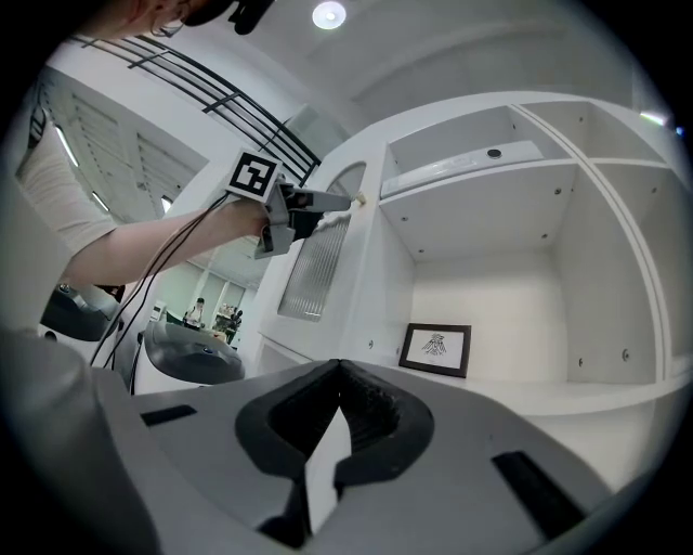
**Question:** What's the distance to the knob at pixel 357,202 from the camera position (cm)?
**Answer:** 35.5 cm.

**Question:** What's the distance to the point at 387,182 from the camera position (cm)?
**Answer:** 33.3 cm.

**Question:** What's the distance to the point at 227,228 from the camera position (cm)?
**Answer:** 20.2 cm.

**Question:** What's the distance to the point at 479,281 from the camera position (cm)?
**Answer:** 33.4 cm.

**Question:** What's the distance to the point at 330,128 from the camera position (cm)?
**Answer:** 261.4 cm.

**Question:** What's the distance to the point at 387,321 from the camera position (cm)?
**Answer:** 31.3 cm.

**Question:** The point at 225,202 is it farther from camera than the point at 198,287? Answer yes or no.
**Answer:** No.

